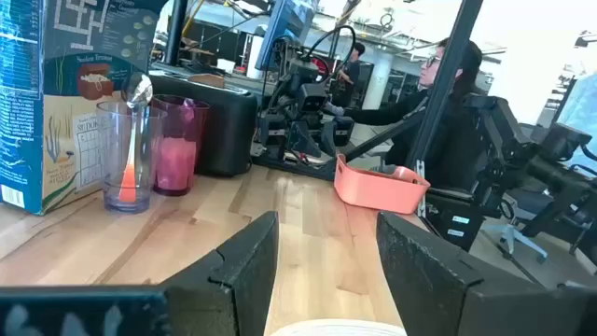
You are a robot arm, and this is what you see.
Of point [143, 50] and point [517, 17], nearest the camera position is point [143, 50].
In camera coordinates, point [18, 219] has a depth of 36.4 cm.
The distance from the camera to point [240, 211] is 51.8 cm.
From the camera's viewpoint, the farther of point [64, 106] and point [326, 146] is point [326, 146].
